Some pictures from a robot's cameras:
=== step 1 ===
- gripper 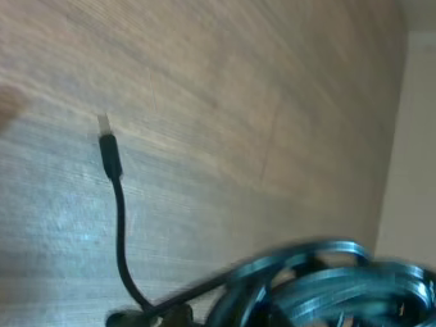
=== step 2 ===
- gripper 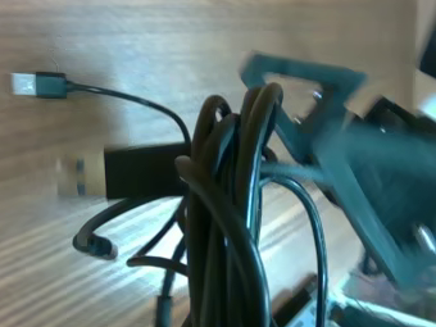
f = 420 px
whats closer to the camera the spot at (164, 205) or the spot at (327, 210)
spot at (164, 205)

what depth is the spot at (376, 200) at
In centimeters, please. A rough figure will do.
16

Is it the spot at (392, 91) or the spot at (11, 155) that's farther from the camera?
spot at (392, 91)

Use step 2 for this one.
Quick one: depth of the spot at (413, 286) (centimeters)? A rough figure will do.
16

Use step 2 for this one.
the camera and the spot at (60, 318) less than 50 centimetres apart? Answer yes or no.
yes

